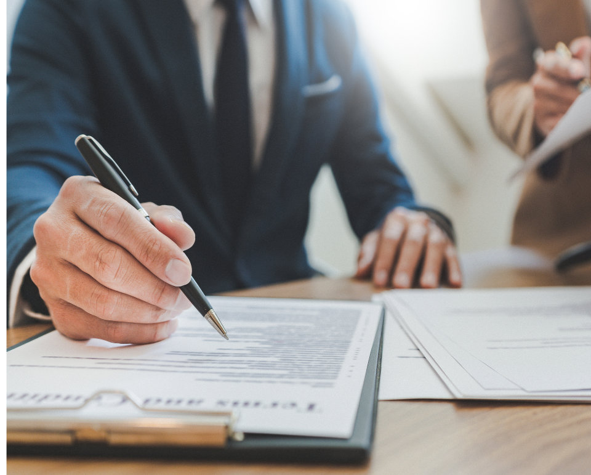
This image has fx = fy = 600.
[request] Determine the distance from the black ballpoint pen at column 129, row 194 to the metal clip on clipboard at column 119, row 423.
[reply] ~164mm
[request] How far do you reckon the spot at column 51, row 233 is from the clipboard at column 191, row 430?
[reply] ~182mm
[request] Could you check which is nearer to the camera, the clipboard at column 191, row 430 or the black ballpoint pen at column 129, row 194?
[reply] the clipboard
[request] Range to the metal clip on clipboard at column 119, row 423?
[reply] ~254mm
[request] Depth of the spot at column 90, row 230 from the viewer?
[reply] ~368mm
